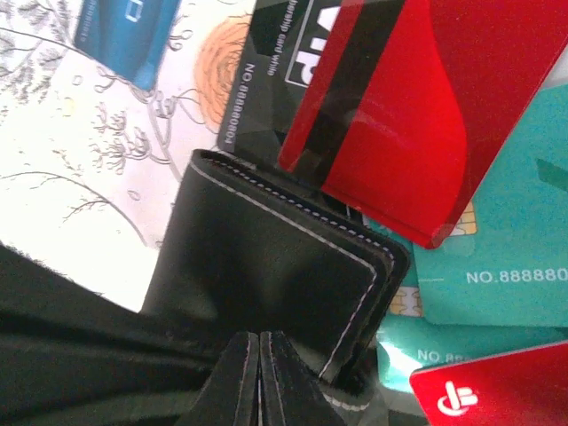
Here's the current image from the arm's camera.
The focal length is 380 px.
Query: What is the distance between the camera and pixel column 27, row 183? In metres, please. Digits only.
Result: 0.191
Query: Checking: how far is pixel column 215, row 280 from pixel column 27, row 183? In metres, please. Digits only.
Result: 0.142
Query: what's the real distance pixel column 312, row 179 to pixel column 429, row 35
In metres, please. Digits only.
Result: 0.048
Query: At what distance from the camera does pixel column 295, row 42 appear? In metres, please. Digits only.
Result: 0.117
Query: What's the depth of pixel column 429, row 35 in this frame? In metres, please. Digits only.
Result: 0.099
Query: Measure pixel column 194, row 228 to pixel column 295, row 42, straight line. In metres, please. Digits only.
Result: 0.065
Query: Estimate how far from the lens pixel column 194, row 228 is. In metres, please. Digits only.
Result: 0.118
